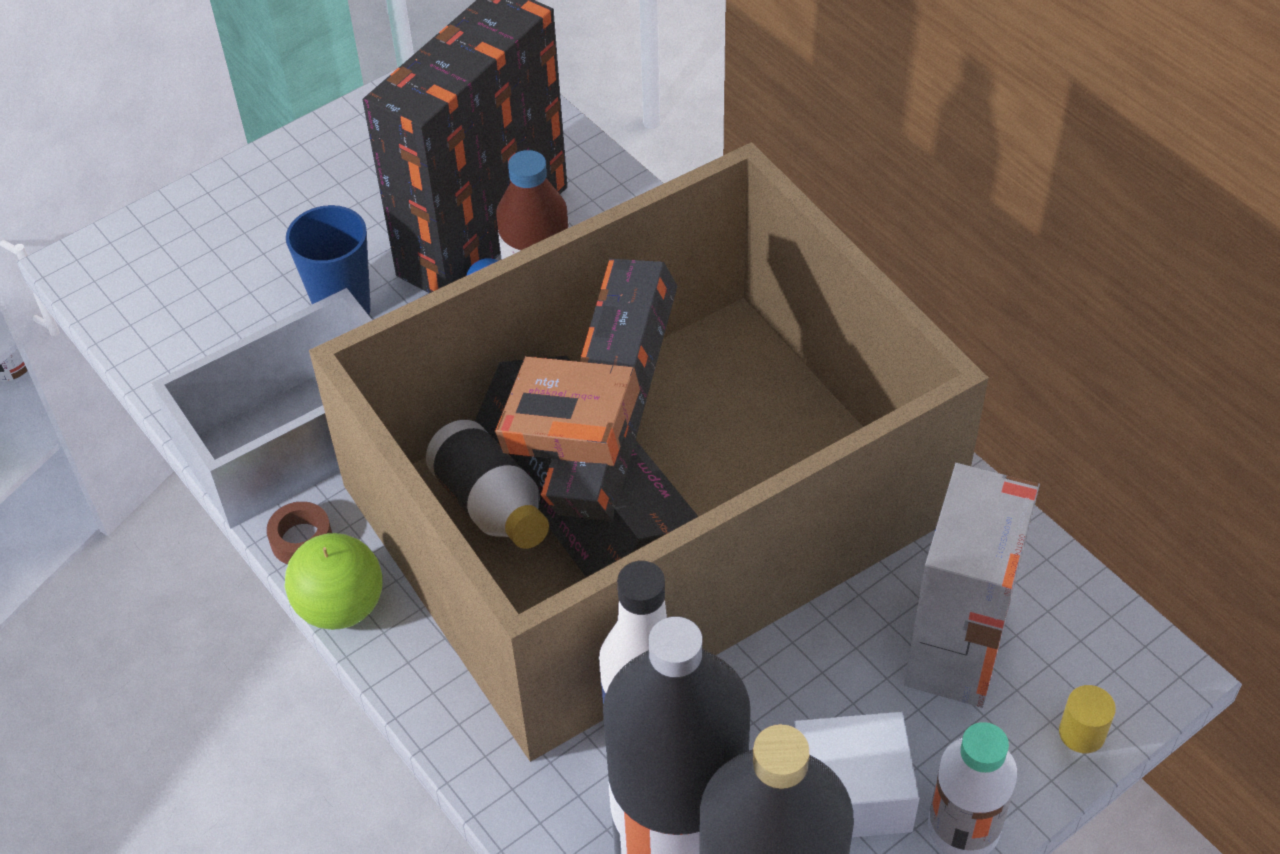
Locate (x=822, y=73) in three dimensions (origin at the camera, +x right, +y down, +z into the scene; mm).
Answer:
(201, -389, 1995)

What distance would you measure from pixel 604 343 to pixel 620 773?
395mm

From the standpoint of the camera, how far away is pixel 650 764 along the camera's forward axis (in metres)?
1.05

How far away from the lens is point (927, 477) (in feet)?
4.49

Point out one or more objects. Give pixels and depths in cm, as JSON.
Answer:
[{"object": "bin", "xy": [256, 405], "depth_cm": 153.1}, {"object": "box", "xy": [969, 583], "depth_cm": 122.4}]

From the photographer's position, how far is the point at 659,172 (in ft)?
9.51

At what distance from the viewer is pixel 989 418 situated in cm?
208.0

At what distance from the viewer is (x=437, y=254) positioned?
155.5 cm

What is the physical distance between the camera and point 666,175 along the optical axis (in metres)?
2.89

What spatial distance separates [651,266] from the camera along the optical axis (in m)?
1.39

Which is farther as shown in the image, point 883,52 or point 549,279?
point 883,52

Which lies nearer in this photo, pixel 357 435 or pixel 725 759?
pixel 725 759

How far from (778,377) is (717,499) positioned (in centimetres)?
13.8

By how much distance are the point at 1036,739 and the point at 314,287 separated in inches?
27.40

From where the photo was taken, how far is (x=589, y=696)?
1.30 metres

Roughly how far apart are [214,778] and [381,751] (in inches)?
8.18

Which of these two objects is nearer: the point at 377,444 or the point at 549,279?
the point at 377,444

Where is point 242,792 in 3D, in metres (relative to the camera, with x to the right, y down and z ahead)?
(-0.491, 0.451, 2.238)
